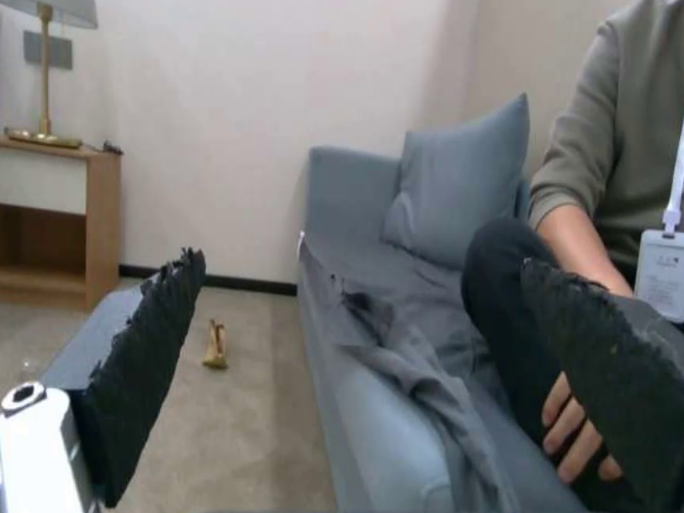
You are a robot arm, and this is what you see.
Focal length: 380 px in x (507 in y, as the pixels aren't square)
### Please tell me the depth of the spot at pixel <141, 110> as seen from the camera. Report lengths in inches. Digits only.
67.5

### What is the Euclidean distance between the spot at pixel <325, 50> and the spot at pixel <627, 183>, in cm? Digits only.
144.5

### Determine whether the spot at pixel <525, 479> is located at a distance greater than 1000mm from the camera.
No

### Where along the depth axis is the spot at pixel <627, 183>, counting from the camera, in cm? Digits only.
66.5

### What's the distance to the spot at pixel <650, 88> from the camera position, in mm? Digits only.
621

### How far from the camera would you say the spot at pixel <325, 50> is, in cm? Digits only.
183.0

